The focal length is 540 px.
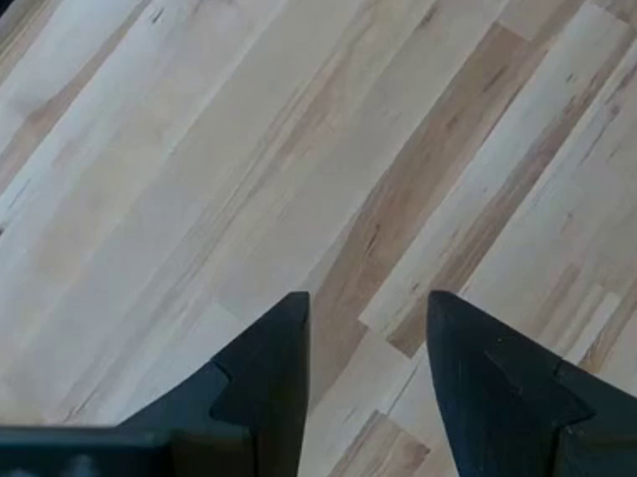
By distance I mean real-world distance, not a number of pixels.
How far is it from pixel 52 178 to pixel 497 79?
331 millimetres

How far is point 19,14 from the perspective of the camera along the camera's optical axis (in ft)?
1.380

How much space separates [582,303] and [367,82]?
0.210 metres

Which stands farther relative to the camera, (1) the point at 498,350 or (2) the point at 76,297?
(2) the point at 76,297

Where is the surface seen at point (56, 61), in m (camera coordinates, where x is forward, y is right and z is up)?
(0.413, -0.201, 0.137)

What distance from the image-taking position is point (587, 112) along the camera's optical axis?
1.209ft

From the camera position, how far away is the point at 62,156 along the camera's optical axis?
40.4 cm

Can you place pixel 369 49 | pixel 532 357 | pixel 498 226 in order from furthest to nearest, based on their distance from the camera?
pixel 369 49
pixel 498 226
pixel 532 357

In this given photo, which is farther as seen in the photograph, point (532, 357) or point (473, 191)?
point (473, 191)

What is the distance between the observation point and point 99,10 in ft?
1.358

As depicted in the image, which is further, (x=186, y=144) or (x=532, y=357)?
(x=186, y=144)

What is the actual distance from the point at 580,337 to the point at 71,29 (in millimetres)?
432

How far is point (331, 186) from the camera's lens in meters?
0.381

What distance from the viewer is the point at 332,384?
36.5cm

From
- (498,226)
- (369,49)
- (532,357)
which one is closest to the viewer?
(532,357)

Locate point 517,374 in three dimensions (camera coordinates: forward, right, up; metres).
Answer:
(0.072, 0.026, -0.018)

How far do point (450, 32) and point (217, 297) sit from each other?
0.824 feet

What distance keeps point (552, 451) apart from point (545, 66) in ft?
1.219

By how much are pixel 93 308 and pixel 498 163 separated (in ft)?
0.992

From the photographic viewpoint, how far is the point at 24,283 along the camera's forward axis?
1.298 ft

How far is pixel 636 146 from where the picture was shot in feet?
1.189

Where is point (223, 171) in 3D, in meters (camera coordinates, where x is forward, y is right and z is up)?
(0.390, -0.068, 0.048)

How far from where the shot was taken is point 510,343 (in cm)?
8.1
